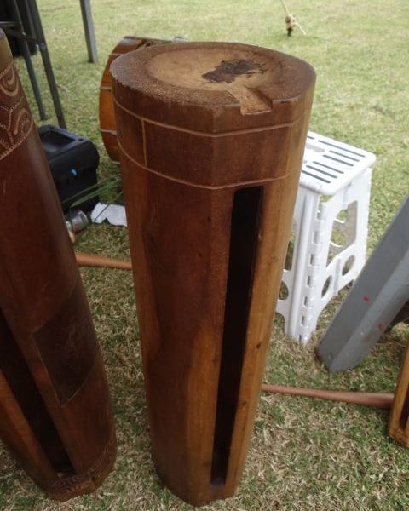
### check: width of the wooden drum with carvings at pixel column 206, row 240 < 0.4 meters? (yes/no)
yes

### how long the white plastic step stool at pixel column 325, row 232 in real life
Report lengths in metres. A rough figure will do.
roughly 0.5 meters

### Looking at this photo, what's the depth of the wooden drum with carvings at pixel column 206, row 240? Report lengths in metres. A rough figure will do.
roughly 1.0 meters

